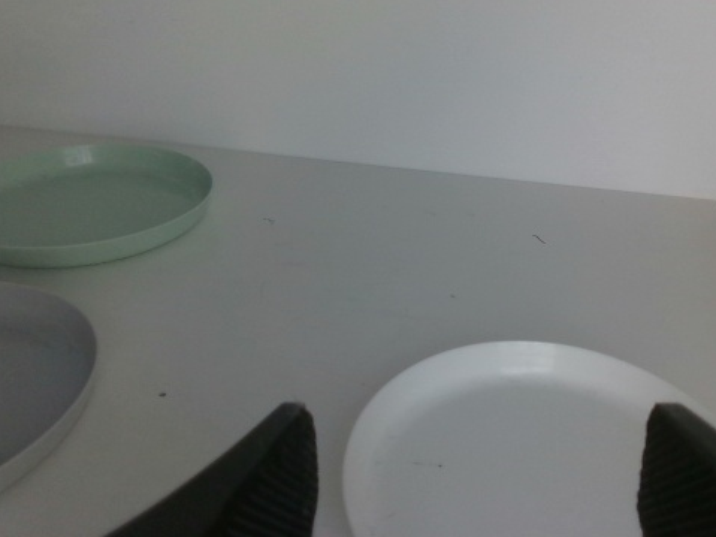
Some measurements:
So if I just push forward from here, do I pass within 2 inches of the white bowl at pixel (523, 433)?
nope
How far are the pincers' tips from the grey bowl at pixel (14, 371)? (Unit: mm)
~346 millimetres
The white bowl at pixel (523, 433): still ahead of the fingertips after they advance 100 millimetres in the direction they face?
yep
